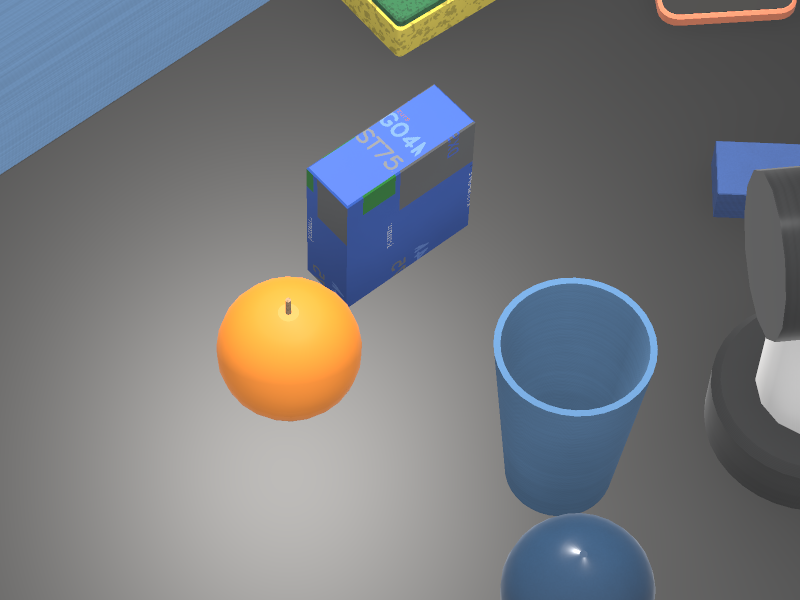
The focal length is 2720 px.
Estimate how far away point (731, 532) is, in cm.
122.8
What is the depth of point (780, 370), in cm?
119.2
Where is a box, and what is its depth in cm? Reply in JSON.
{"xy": [389, 195], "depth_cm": 123.9}
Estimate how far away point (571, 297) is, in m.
1.181
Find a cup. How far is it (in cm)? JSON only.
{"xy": [570, 369], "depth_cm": 122.0}
